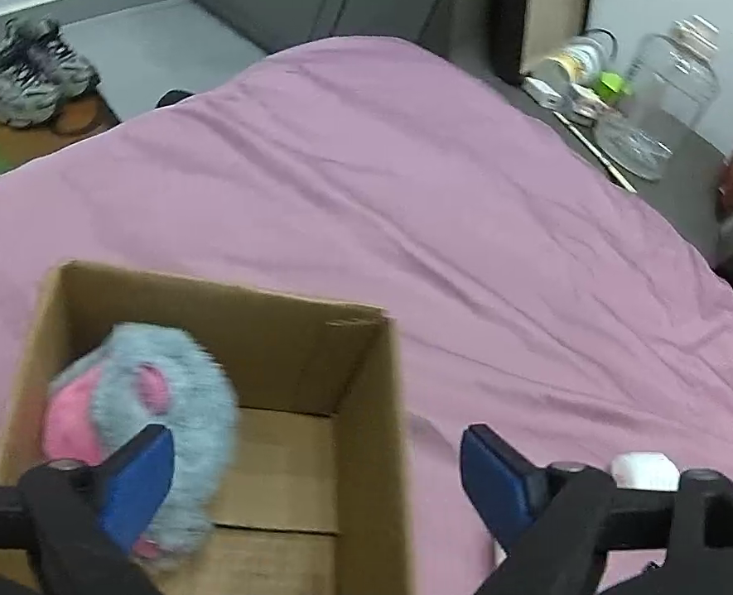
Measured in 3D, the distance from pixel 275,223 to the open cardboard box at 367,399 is 173 mm.
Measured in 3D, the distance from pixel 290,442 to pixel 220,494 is 47 mm.
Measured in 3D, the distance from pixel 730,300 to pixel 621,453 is 264 mm.
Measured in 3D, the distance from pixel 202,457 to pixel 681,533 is 186 mm.
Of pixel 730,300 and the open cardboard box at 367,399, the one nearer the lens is the open cardboard box at 367,399.
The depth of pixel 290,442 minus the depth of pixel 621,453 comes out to -71 mm.
